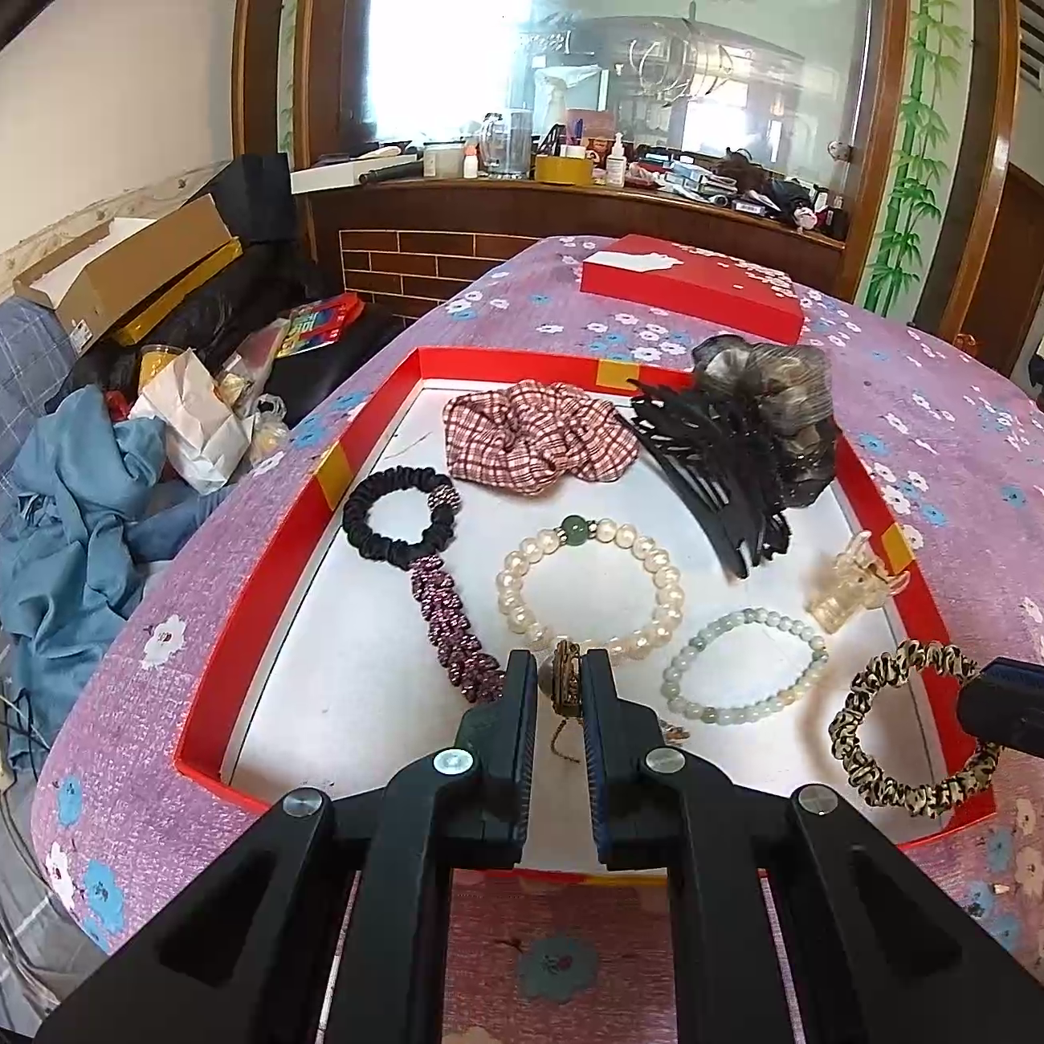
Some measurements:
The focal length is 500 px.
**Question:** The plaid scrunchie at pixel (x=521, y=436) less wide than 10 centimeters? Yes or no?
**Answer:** yes

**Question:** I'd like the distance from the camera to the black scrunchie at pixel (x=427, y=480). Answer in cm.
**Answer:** 21.8 centimeters

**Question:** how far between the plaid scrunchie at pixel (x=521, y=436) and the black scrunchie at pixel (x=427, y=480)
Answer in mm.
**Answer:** 47 millimeters

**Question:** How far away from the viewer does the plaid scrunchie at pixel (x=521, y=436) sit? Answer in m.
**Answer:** 0.211 meters

